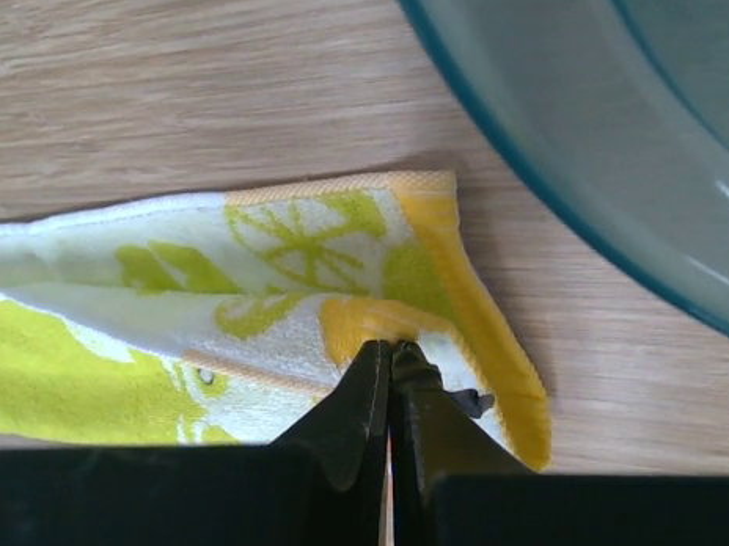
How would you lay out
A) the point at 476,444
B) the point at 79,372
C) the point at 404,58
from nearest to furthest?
the point at 476,444 → the point at 404,58 → the point at 79,372

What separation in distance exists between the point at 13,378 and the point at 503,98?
11.38 inches

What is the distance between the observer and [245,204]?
7.60 inches

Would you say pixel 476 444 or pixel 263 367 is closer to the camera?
pixel 476 444

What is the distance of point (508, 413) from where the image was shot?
202 millimetres

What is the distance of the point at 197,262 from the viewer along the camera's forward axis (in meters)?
0.220

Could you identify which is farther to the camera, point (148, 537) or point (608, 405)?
point (608, 405)

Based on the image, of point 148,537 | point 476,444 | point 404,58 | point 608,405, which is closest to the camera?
point 148,537

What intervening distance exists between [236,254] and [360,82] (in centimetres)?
8.2

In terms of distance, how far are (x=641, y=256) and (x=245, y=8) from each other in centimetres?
11.8

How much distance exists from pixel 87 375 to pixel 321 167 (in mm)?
180

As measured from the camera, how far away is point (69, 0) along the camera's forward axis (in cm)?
16.8

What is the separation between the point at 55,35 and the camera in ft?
0.584

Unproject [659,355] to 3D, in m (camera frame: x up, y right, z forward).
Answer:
(-0.024, 0.087, 0.176)

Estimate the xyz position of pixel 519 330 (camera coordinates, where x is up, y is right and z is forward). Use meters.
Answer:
(-0.018, 0.048, 0.190)

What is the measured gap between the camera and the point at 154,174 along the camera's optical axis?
202 mm

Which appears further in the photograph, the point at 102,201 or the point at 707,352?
the point at 102,201

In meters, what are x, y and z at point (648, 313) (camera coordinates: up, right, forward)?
(-0.011, 0.080, 0.168)

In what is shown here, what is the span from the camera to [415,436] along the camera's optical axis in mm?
85

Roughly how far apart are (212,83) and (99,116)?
0.047 m

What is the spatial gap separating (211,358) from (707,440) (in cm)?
17.1

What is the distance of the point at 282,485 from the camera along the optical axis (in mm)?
35

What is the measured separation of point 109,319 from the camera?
0.813 feet
